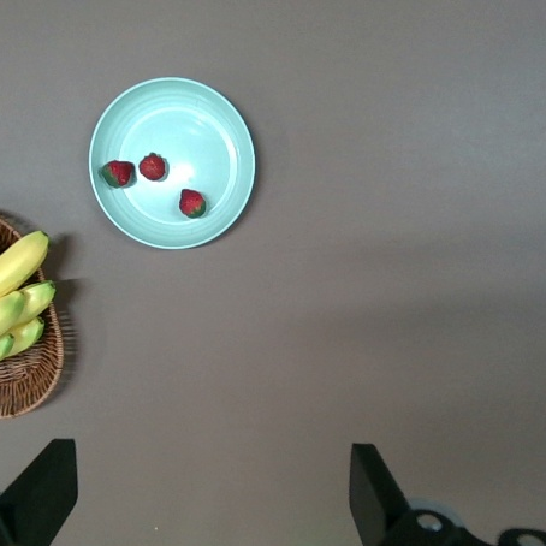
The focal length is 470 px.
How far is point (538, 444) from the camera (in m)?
0.63
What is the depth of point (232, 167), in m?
0.57
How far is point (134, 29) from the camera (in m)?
0.55
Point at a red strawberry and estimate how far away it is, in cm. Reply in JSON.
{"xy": [193, 203], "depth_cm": 55.0}
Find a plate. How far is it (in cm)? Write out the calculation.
Position in the image: (179, 119)
Edge pixels: (171, 78), (171, 248)
Span in pixels = 248 - 78 = 170 px
Actual span ~ 19.7 cm
Depth = focal length * actual span / span in pixels = 470 * 19.7 / 170 = 54.5 cm
